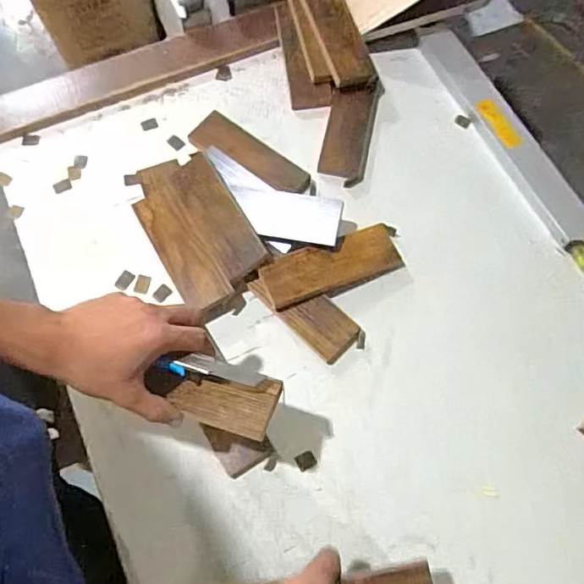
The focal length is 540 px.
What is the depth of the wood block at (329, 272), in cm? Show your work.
Endpoints: (262, 289), (395, 247)
Physical size ≈ 17.7 cm
Size in the image = √((395 − 262)² + (289 − 247)²) = 139 px
Distance from the camera = focal length × physical size ÷ size in the image = 540 × 17.7 ÷ 139 = 68.8 cm
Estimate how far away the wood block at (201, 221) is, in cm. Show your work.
Endpoints: (158, 164), (233, 294)
Physical size ≈ 19.3 cm
Size in the image = √((233 − 158)² + (294 − 164)²) = 150 px
Distance from the camera = focal length × physical size ÷ size in the image = 540 × 19.3 ÷ 150 = 69.5 cm
